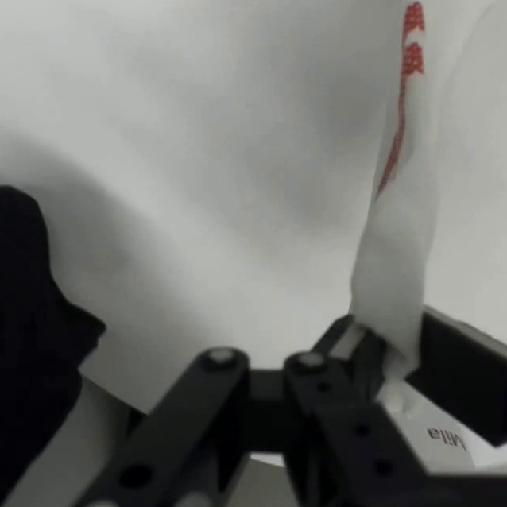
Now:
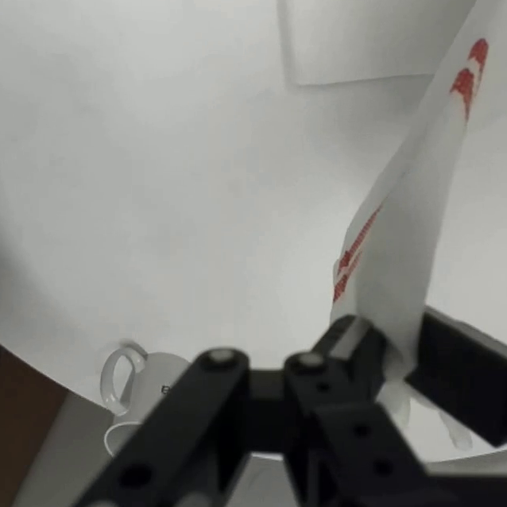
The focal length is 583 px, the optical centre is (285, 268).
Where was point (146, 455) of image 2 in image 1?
on the gripper
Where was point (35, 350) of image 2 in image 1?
hidden
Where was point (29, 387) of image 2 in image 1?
hidden
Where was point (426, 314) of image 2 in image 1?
on the gripper
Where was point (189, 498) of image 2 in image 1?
on the gripper
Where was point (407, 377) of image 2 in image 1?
on the gripper
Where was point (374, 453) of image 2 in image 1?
on the gripper
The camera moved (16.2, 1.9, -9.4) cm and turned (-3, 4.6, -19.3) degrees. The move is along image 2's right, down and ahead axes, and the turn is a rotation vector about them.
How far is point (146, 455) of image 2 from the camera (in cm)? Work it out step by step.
In image 1: it moves with the camera, so can't triangulate
Depth ≈ 9.1 cm
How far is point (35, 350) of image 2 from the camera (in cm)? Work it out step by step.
In image 1: hidden, so can't triangulate
Depth ≈ 66.5 cm
